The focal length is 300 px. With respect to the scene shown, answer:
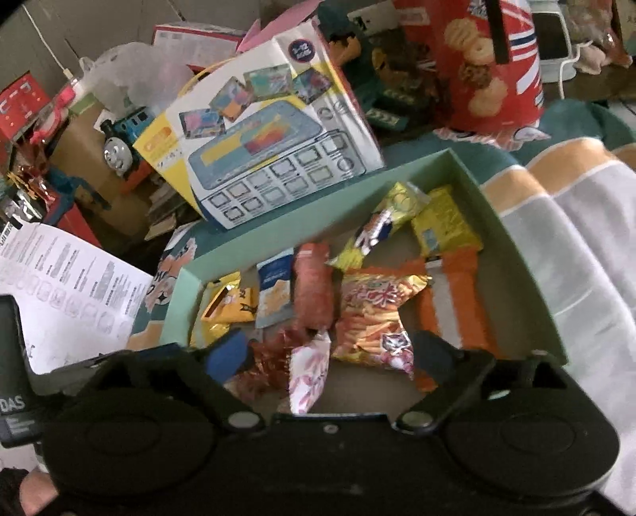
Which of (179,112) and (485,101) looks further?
(179,112)

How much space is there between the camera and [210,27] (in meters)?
0.554

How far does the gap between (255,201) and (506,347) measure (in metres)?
0.400

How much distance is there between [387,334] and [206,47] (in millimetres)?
776

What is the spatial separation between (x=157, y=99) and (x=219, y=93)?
14.91 inches

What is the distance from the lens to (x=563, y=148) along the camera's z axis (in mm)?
241

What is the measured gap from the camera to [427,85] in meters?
0.343

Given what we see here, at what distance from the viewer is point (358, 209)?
1.075 feet

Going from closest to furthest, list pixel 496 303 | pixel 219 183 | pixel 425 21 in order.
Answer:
pixel 496 303, pixel 425 21, pixel 219 183

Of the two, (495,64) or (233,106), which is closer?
(495,64)

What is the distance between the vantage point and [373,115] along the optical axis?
0.425 m

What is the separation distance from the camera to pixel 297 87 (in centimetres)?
30.7

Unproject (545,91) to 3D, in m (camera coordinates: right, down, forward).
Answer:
(0.356, -0.283, 0.327)

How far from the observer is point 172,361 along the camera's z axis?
0.257 ft

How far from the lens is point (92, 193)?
0.620m

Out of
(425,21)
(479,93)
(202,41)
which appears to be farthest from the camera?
(202,41)

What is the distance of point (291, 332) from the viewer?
26.7cm

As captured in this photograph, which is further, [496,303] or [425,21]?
[425,21]

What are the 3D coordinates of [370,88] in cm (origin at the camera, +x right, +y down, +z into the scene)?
(7.3, -31.0, 45.8)

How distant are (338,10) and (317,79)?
0.306 meters

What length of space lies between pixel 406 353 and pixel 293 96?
0.307 metres

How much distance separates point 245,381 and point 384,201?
0.225 m

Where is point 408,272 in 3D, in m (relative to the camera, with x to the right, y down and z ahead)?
(0.066, 0.009, 0.244)
